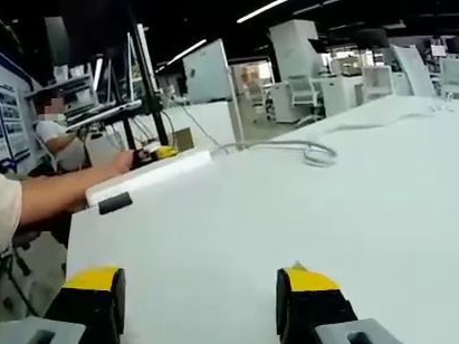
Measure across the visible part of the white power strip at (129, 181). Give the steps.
Actual span ≈ 22.3 cm
Edge pixels: (86, 196), (210, 154)
Span in the image = sqrt((210 - 86)^2 + (196 - 154)^2) = 131 px
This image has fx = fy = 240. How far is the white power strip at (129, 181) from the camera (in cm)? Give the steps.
Depth = focal length * actual span / span in the image = 240 * 22.3 / 131 = 40.9 cm
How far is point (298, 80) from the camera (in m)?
3.49
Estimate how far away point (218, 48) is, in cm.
213.1
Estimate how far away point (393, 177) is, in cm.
20.3
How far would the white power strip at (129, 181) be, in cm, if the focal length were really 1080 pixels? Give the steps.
Depth = focal length * actual span / span in the image = 1080 * 22.3 / 131 = 183.8 cm
